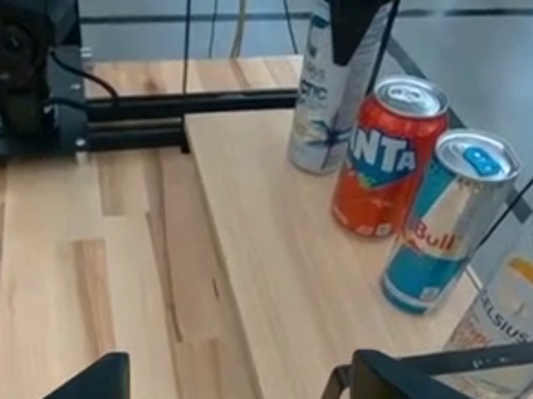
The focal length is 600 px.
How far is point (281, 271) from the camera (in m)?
0.477
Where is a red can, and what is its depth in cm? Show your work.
Pixel: (402, 123)
Edge pixels: (353, 231), (420, 79)
Size in the image = sqrt((420 - 353)^2 + (231 - 79)^2) = 166 px
True size ≈ 12.8 cm
Depth = focal length * true size / size in the image = 600 * 12.8 / 166 = 46.3 cm
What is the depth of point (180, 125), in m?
0.658
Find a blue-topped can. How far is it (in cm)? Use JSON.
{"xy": [475, 165], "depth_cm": 36.4}
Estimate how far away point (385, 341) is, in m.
0.436
